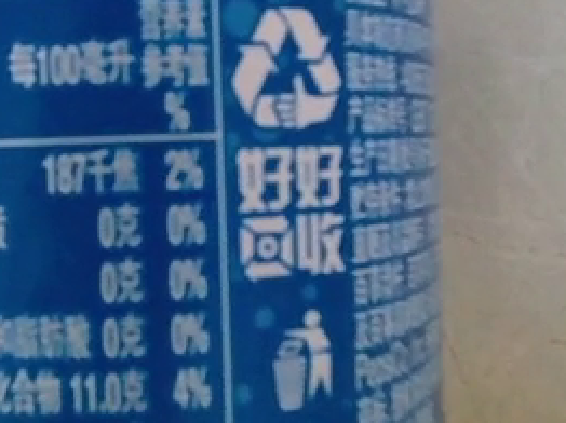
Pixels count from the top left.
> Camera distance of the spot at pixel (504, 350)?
4.1 in
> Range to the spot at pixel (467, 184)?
4.1 in
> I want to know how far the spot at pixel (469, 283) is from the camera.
4.1 in
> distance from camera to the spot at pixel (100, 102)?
2.2 in
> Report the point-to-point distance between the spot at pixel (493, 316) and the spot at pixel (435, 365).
1.1 in
